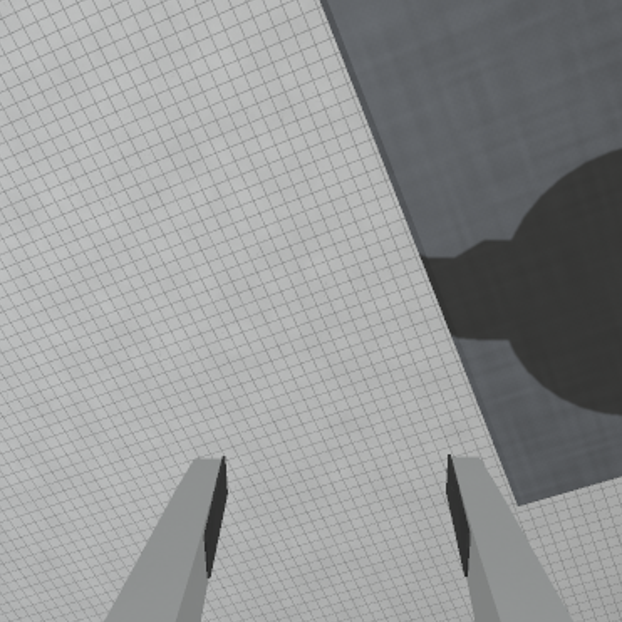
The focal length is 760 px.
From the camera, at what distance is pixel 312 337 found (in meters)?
1.134

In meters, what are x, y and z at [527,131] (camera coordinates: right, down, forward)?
(0.059, -0.049, 0.201)

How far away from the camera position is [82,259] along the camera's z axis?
1.104 meters

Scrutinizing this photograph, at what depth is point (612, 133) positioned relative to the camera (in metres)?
0.200

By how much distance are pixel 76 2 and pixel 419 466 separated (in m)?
0.842

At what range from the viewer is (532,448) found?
245mm

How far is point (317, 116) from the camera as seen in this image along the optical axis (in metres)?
0.990

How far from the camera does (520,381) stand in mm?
235

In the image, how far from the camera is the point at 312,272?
1.088 metres

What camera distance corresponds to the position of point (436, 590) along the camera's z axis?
4.363ft

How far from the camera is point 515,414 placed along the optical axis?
240 mm

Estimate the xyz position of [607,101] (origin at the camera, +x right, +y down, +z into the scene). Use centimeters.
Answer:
(7.9, -5.6, 19.6)

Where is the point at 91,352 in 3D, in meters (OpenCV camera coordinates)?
(-0.335, 0.063, 1.171)
